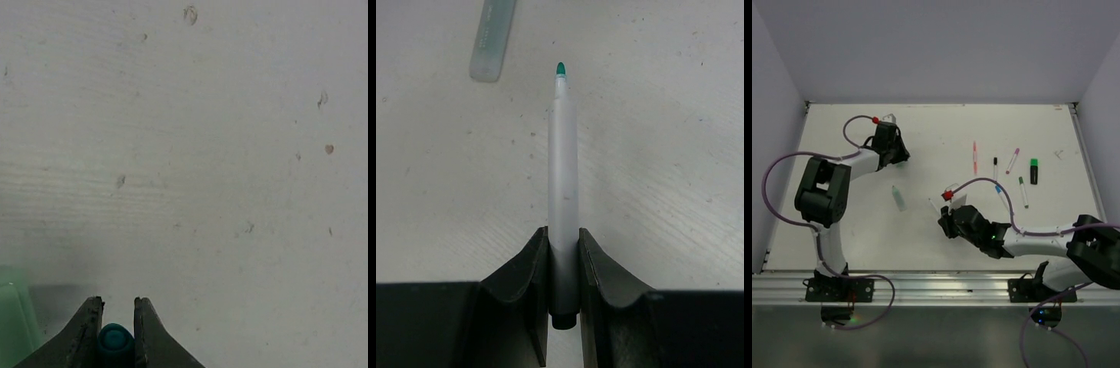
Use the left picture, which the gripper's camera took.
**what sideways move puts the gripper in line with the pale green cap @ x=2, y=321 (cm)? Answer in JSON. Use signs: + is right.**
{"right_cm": -5}

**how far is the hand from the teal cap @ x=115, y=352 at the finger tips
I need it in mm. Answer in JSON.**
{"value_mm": 25}

